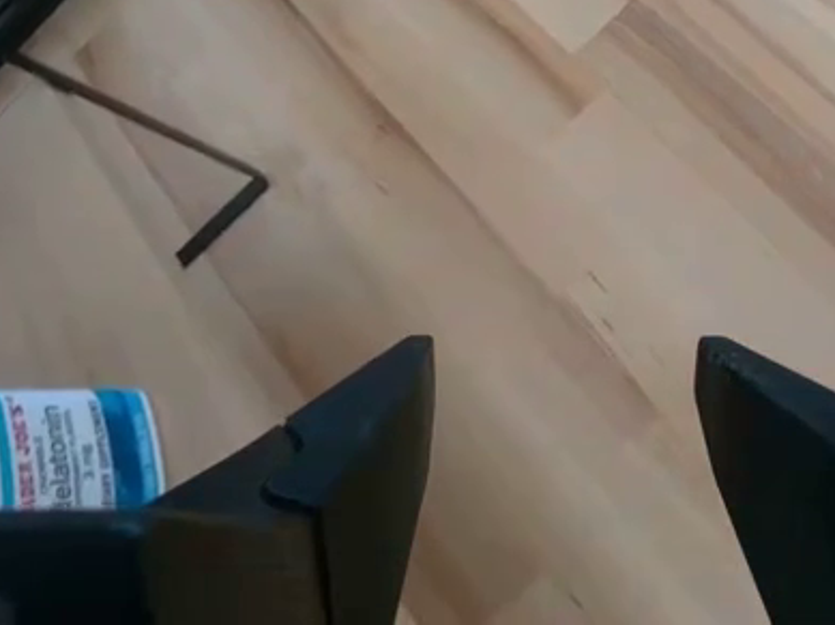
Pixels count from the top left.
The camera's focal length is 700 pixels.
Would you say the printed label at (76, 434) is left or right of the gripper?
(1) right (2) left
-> (2) left
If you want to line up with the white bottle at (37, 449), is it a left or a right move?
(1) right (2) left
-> (2) left
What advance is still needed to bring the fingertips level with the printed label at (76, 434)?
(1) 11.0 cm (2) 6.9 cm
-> (2) 6.9 cm
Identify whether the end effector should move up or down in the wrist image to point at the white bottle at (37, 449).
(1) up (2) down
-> (2) down
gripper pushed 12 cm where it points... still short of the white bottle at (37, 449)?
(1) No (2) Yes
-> (1) No
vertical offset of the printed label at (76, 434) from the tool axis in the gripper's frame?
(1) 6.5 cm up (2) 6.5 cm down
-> (2) 6.5 cm down
